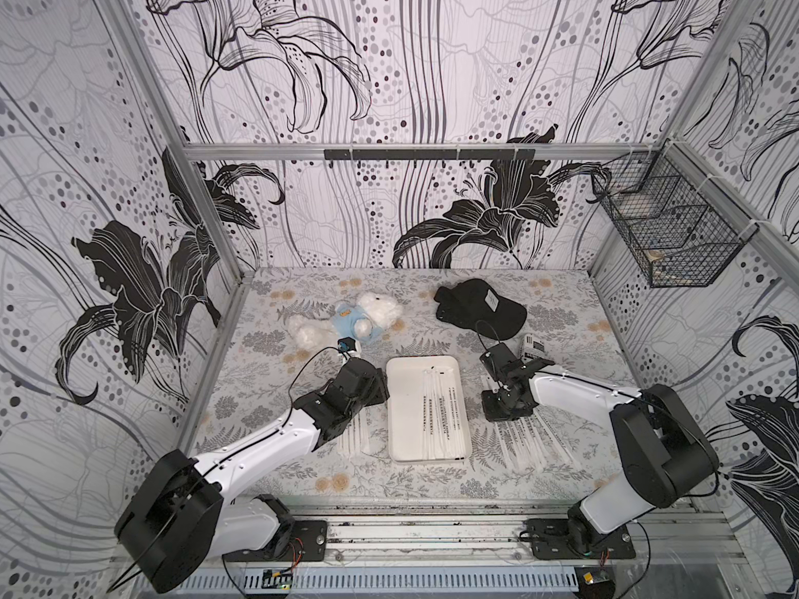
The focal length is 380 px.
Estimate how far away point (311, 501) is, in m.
0.821
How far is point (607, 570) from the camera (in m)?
0.733
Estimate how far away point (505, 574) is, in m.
0.719
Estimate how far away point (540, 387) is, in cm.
64.8
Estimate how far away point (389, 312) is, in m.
1.017
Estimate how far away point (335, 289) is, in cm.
120.3
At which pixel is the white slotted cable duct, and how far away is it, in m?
(512, 581), 0.712 m
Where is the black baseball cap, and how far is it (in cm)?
(474, 305), 107.4 cm
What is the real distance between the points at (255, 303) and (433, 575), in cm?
86.2
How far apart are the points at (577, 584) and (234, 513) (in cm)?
63.9
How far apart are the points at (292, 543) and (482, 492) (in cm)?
40.2
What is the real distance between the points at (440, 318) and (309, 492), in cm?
57.4
